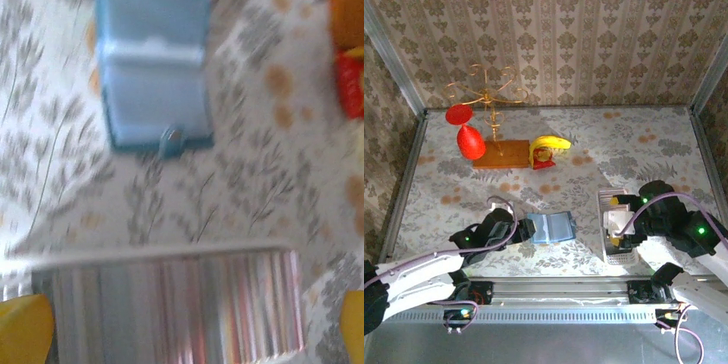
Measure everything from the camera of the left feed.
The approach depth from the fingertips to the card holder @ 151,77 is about 25.1 centimetres.
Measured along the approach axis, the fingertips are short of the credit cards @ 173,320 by 10.4 centimetres.
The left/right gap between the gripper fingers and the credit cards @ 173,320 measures 1.3 centimetres left.
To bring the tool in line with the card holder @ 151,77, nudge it left.
